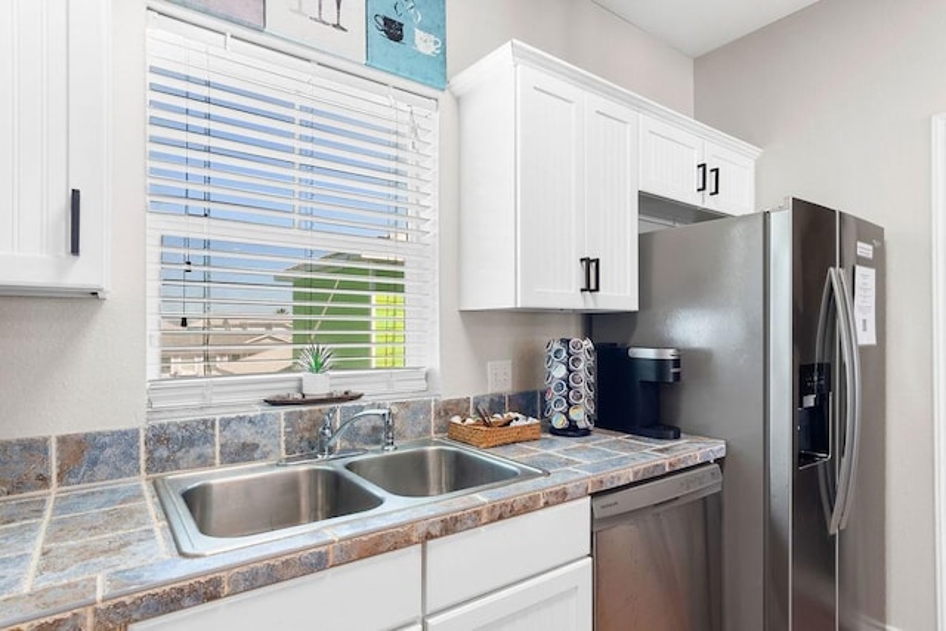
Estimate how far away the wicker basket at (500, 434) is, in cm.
178.7
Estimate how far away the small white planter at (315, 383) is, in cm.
168.0
